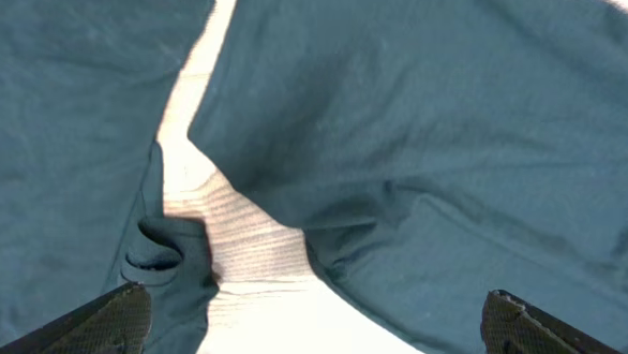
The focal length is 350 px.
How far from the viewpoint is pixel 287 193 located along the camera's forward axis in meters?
0.346

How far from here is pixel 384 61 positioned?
33.3 cm

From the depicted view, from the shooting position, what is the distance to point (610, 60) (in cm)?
32.2

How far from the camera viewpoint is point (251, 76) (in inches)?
13.38

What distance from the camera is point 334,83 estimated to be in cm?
33.6

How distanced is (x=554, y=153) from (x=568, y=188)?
37 millimetres

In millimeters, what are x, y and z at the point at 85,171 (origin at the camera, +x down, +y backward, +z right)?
(-6, -338, -222)

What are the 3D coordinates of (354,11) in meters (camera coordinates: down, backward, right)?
(-0.158, -0.331, 0.038)

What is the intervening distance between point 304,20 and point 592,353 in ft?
1.092

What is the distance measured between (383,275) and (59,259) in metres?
0.320

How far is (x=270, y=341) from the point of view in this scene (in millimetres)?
358

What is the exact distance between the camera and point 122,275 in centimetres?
31.8

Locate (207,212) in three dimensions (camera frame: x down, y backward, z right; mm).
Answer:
(36, -351, -107)

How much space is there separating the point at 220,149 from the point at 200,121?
3.3 cm

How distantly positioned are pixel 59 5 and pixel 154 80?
0.356ft

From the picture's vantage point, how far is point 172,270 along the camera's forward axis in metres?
0.321

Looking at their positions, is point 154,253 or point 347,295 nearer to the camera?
point 154,253

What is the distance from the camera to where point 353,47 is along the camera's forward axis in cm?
33.3

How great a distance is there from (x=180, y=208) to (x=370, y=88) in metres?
0.223
